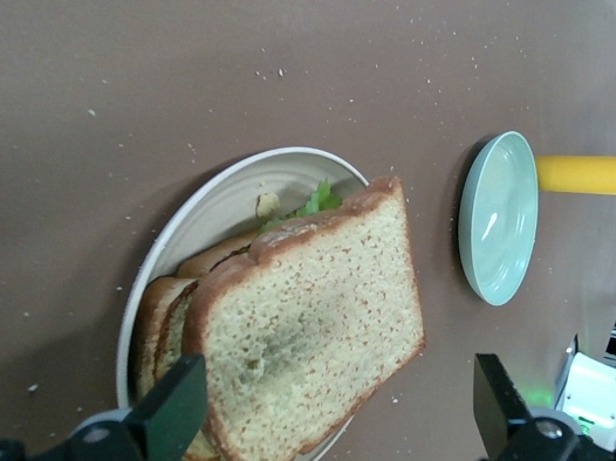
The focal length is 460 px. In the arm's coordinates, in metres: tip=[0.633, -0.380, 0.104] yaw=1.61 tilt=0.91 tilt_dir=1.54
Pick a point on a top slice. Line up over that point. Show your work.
Top slice: at (302, 329)
Going straight down, the gripper lands at: (251, 327)
Offset right in the picture ≈ 0.026 m
Offset up in the picture ≈ -0.010 m
Picture right, in the arm's axes = (cos(yaw), sin(yaw)) = (cos(1.61), sin(1.61)) = (-0.039, 0.999)
Picture up, in the arm's axes = (-sin(yaw), cos(yaw)) = (-0.999, -0.039)
Move = offset right × picture right + offset up × picture up = 0.026 × (-0.039, 0.999) + (-0.010) × (-0.999, -0.039) = (0.009, 0.026) m
New position = tip + move = (0.633, -0.380) + (0.009, 0.026) = (0.642, -0.354) m
Length of the move = √(0.009² + 0.026²) = 0.028 m
Lined up before the move (within 0.02 m)? 0.028 ≥ 0.02, so no
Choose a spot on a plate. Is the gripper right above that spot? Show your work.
Plate: at (216, 213)
Going straight down, the gripper lands at: (251, 327)
Offset right in the picture ≈ 0.020 m (as if seen from straight overhead; perspective puts the point's pixel left of the landing spot)
Offset up in the picture ≈ 0.041 m
Picture right, in the arm's axes = (cos(yaw), sin(yaw)) = (cos(1.61), sin(1.61)) = (-0.039, 0.999)
Picture up, in the arm's axes = (-sin(yaw), cos(yaw)) = (-0.999, -0.039)
Move = offset right × picture right + offset up × picture up = 0.020 × (-0.039, 0.999) + 0.041 × (-0.999, -0.039) = (-0.042, 0.018) m
New position = tip + move = (0.633, -0.380) + (-0.042, 0.018) = (0.591, -0.362) m
Length of the move = √((-0.042)² + 0.018²) = 0.046 m
Lined up (within 0.02 m)? 0.046 ≥ 0.02, so no
